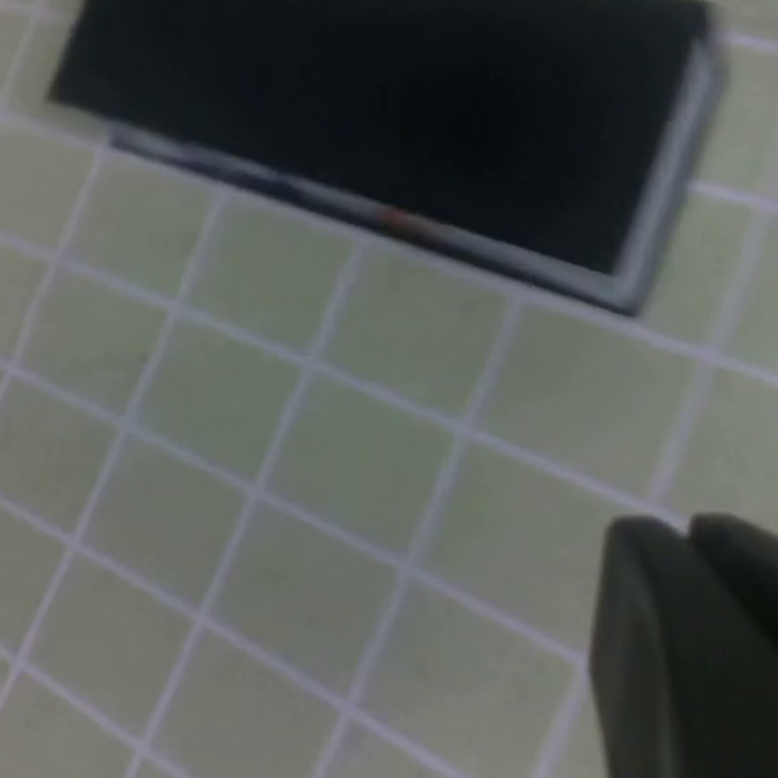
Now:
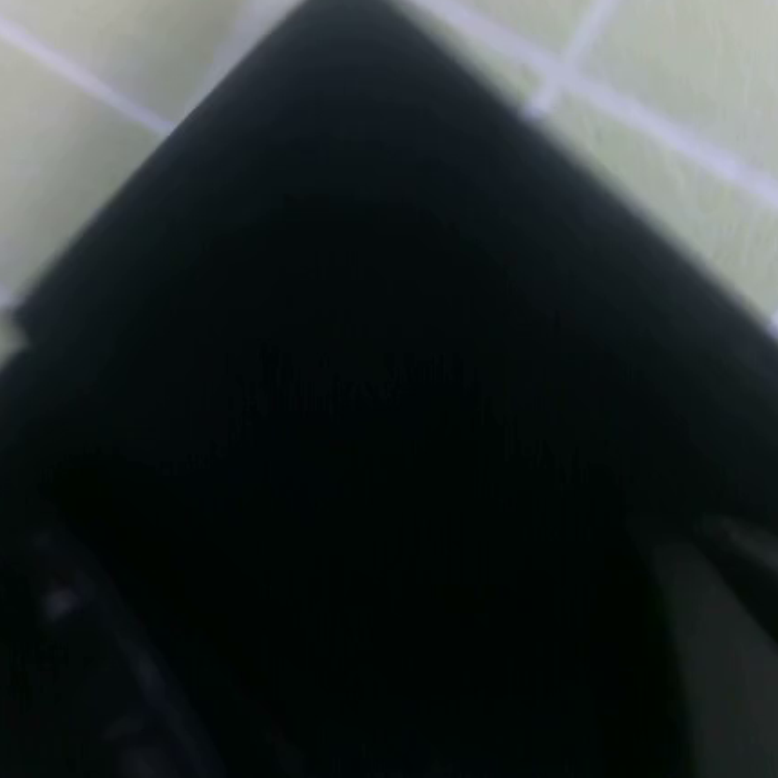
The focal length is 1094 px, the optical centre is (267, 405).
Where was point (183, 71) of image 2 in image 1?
out of view
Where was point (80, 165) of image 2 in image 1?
out of view
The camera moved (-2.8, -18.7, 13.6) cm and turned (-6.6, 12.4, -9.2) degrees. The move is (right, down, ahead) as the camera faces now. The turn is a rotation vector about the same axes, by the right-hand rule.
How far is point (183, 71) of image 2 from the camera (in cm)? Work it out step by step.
Match in image 1: out of view, so can't triangulate
Estimated depth ~ 19.0 cm
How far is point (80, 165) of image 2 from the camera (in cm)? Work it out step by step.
Match in image 1: out of view, so can't triangulate
Estimated depth ~ 19.2 cm
